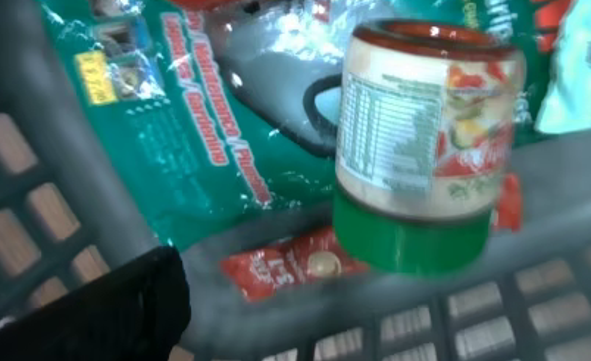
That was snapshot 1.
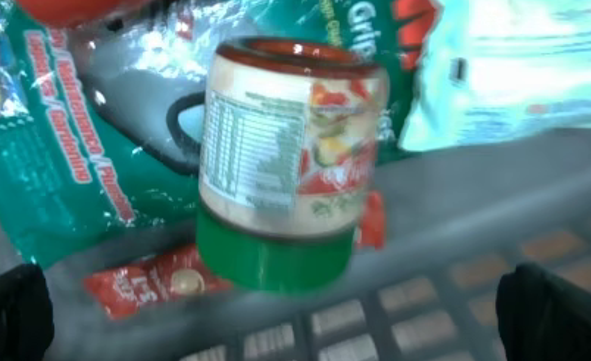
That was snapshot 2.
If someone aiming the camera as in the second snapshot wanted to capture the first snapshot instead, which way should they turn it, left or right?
Left.

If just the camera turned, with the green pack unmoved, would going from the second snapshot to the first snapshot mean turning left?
Yes.

